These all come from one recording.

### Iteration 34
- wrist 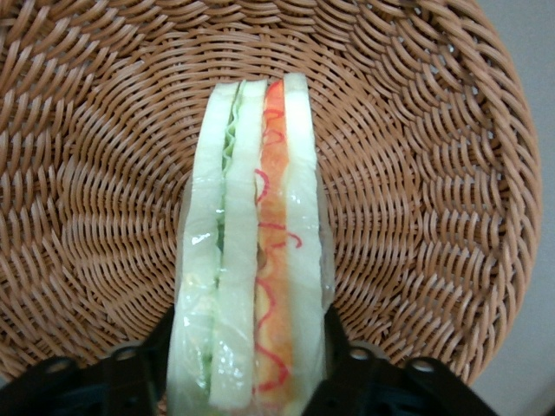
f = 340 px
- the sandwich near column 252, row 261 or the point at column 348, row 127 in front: The sandwich near column 252, row 261
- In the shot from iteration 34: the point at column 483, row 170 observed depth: 158mm

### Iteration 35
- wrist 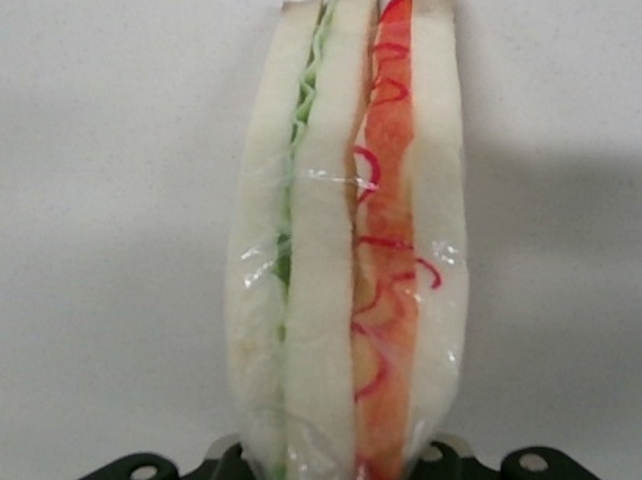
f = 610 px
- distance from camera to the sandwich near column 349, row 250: 119mm
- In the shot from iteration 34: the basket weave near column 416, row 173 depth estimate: 193mm
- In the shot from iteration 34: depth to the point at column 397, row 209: 196mm
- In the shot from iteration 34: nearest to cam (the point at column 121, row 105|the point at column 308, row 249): The point at column 308, row 249
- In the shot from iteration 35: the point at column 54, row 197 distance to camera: 213mm
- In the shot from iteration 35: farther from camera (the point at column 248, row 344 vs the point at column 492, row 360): The point at column 492, row 360
